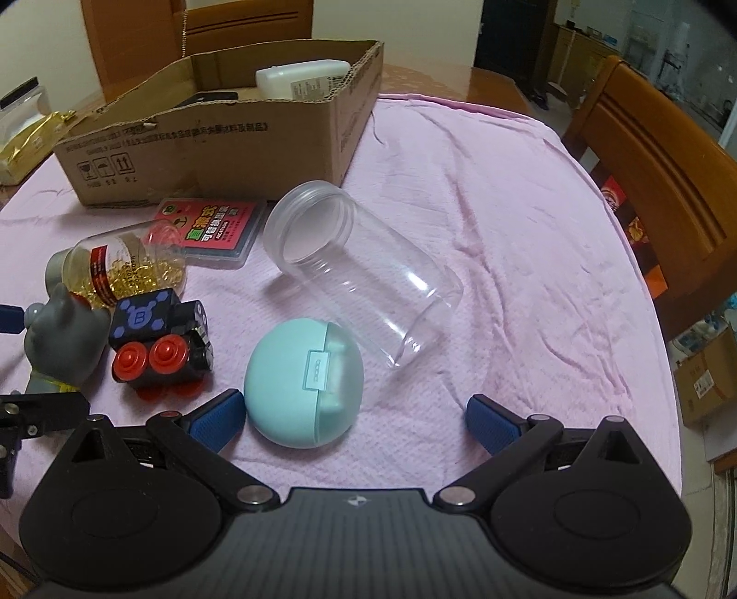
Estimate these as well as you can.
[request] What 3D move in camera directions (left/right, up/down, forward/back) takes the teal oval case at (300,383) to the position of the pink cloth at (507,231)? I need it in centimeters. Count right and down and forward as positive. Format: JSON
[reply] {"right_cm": 12, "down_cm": -8, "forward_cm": 7}
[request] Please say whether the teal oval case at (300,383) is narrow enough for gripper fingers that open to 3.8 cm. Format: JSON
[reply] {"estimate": false}
